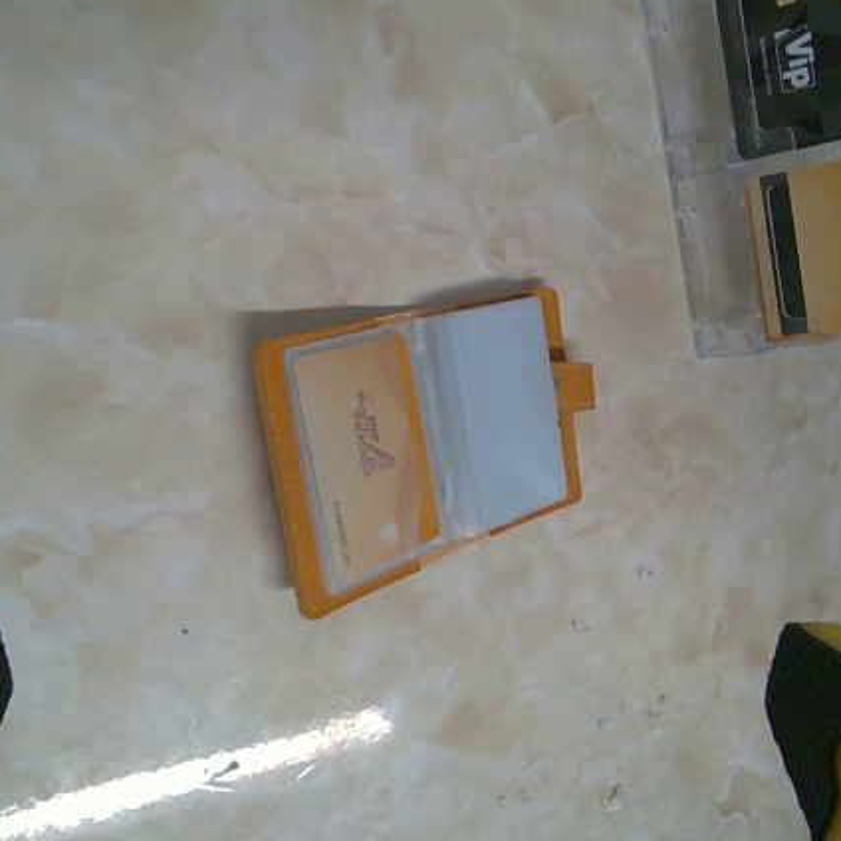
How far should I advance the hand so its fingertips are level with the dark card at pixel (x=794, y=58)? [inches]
~13.7 in
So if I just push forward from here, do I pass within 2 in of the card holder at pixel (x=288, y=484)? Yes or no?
No
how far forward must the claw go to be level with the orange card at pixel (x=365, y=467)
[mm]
~186 mm
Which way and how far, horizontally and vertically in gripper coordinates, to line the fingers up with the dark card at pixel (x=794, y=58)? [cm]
Right: 20.3 cm and up: 4.3 cm
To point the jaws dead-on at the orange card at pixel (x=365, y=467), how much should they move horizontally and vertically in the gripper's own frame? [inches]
Left: 0.3 in and down: 3.7 in
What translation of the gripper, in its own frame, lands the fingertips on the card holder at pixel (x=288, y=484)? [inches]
Left: 1.4 in, down: 3.5 in and forward: 6.5 in
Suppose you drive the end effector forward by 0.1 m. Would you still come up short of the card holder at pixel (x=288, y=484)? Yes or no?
Yes
